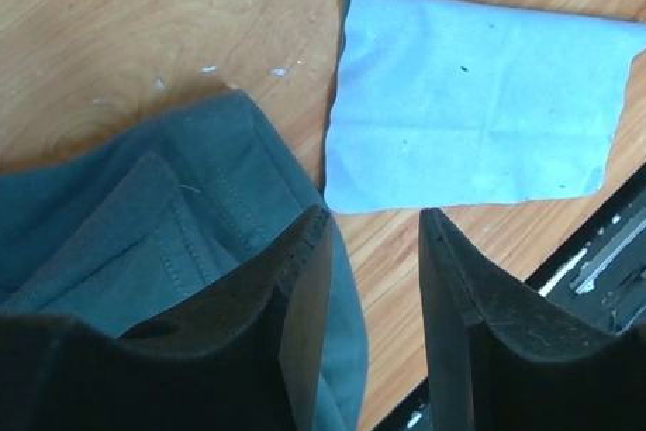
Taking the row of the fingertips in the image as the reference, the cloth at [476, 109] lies above it.
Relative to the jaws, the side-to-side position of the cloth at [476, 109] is 1.4 inches to the right.
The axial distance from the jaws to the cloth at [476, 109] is 2.7 inches.
